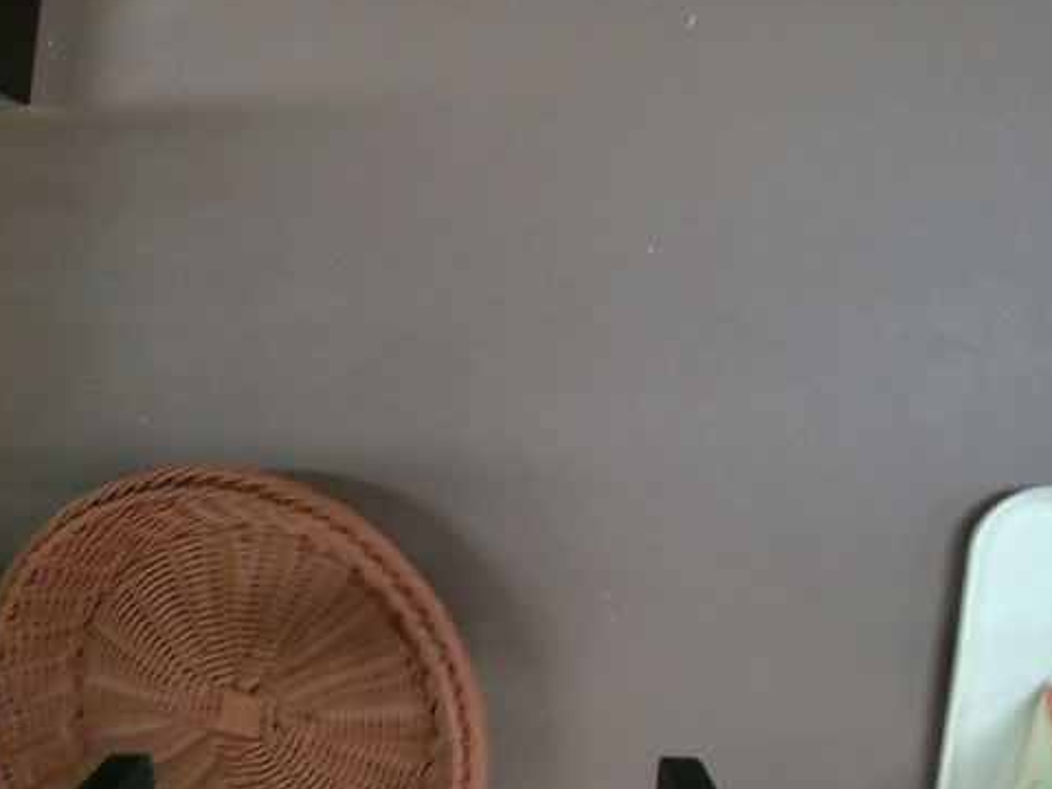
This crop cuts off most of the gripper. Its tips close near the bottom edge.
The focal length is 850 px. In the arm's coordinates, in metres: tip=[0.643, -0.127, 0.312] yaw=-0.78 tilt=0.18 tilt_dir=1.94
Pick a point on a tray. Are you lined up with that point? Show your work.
Tray: pixel (1042, 614)
Going straight down, the gripper lands at: (544, 537)
Offset right in the image ≈ 0.251 m
Offset up in the image ≈ -0.036 m
Image right, in the arm's axes = (cos(yaw), sin(yaw)) = (cos(-0.78), sin(-0.78)) = (0.711, -0.703)
Image up, in the arm's axes = (-sin(yaw), cos(yaw)) = (0.703, 0.711)
Move = offset right × image right + offset up × image up = 0.251 × (0.711, -0.703) + (-0.036) × (0.703, 0.711) = (0.153, -0.202) m
Target = tip + move = (0.643, -0.127) + (0.153, -0.202) = (0.796, -0.329) m
Length of the move = √(0.153² + (-0.202)²) = 0.253 m
Lined up (within 0.02 m)? 0.253 ≥ 0.02, so no
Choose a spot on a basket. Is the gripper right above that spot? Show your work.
Basket: pixel (242, 710)
Going straight down, the gripper lands at: (544, 537)
Offset right in the image ≈ -0.171 m
Offset up in the image ≈ -0.099 m
Image right, in the arm's axes = (cos(yaw), sin(yaw)) = (cos(-0.78), sin(-0.78)) = (0.711, -0.703)
Image up, in the arm's axes = (-sin(yaw), cos(yaw)) = (0.703, 0.711)
Move = offset right × image right + offset up × image up = -0.171 × (0.711, -0.703) + (-0.099) × (0.703, 0.711) = (-0.191, 0.050) m
Target = tip + move = (0.643, -0.127) + (-0.191, 0.050) = (0.452, -0.077) m
Length of the move = √((-0.191)² + 0.050²) = 0.197 m
Lined up (within 0.02 m)? 0.197 ≥ 0.02, so no
